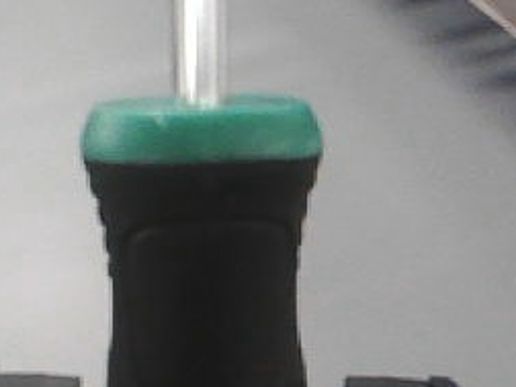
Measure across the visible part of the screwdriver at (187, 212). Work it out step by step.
True size: about 2.1 cm
Opposite edges: (101, 212), (304, 212)
Size in pixels = 304 - 101 = 203 px
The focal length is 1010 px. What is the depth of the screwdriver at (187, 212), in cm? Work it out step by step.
Depth = focal length * true size / size in pixels = 1010 * 2.1 / 203 = 10.4 cm
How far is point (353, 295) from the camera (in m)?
1.584
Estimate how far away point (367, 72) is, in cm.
206.9
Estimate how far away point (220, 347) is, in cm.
10.2
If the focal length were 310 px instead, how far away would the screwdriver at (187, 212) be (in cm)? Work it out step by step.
Depth = focal length * true size / size in pixels = 310 * 2.1 / 203 = 3.2 cm
